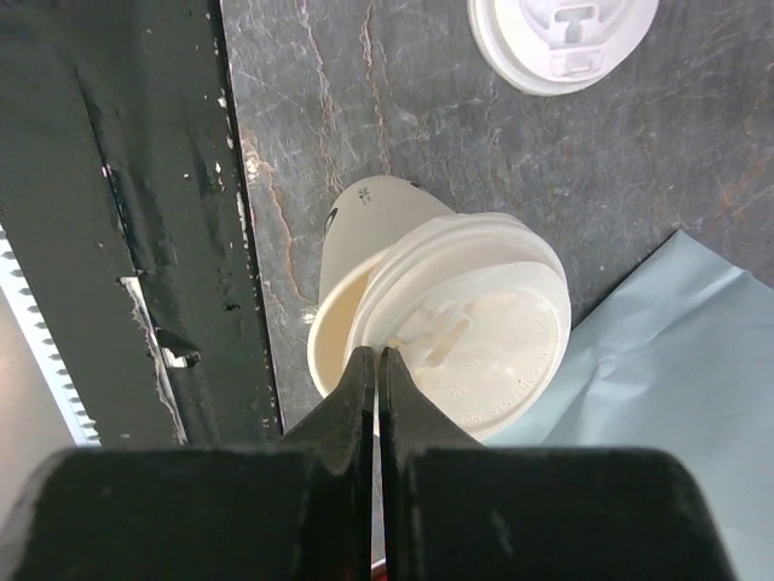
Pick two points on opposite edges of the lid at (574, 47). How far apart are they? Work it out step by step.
True span ≈ 7.0 cm
Endpoints: (479, 47), (634, 47)
Span in the image = 634 − 479 = 155 px
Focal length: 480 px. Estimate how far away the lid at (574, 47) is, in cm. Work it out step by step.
Depth = focal length × true span / span in the image = 480 × 7.0 / 155 = 21.7 cm
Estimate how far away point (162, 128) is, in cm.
22.0
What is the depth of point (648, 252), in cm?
31.1
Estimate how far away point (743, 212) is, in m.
0.309
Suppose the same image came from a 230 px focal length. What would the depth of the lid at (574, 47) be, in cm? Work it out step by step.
Depth = focal length × true span / span in the image = 230 × 7.0 / 155 = 10.4 cm
